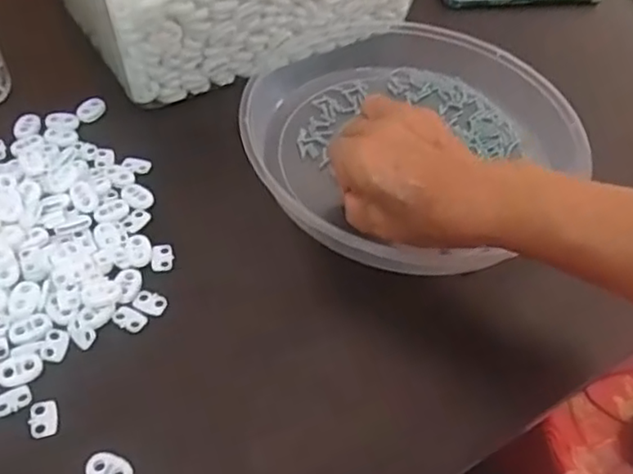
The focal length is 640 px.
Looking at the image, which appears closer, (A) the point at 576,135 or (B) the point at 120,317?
(B) the point at 120,317

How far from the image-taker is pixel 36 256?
1.232 ft

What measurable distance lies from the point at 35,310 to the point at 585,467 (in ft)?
1.871

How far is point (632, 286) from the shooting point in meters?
0.312

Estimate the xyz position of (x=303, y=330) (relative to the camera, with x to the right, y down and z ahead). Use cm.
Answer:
(-1.0, 6.6, 45.1)

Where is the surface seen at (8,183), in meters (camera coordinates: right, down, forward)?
(-0.193, -0.034, 0.401)

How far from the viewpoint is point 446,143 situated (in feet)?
1.183

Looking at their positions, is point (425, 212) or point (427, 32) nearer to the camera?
point (425, 212)

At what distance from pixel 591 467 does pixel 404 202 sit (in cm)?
47.3

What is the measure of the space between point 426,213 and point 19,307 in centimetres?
22.9

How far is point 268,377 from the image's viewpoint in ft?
1.452

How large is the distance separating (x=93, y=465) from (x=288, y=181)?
0.715ft

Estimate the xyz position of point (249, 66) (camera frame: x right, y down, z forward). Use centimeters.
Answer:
(-5.3, -13.3, 49.9)

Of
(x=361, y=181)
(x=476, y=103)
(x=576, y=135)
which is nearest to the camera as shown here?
(x=361, y=181)

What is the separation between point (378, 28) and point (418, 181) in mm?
248

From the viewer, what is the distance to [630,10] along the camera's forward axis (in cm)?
63.0

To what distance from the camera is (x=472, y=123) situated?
499 millimetres

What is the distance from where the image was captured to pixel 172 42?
1.434ft

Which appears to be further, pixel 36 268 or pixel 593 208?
pixel 36 268

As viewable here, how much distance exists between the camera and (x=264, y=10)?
46.0 centimetres

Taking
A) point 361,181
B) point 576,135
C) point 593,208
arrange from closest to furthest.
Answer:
point 593,208, point 361,181, point 576,135

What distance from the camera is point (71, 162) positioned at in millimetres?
427

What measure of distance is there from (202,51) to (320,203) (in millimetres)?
142
